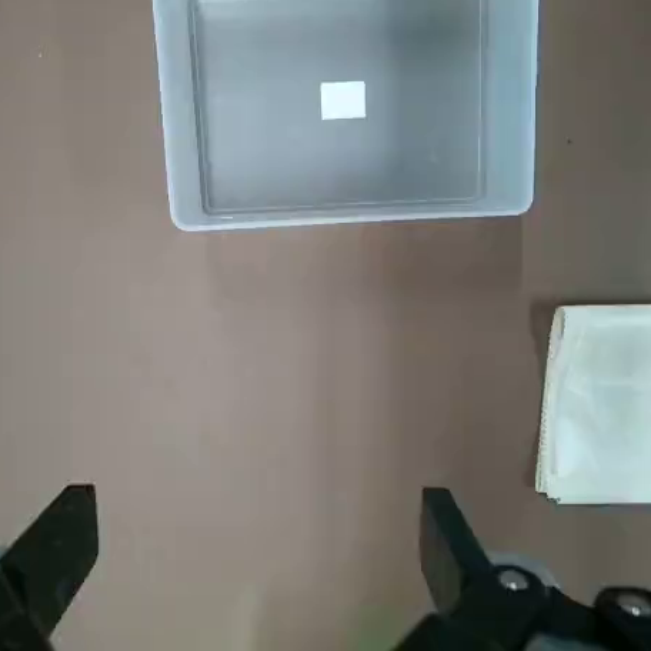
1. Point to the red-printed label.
No red-printed label visible
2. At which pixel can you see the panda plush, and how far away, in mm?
Not in this picture
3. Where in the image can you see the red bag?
Red bag not visible
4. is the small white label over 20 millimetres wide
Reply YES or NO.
YES
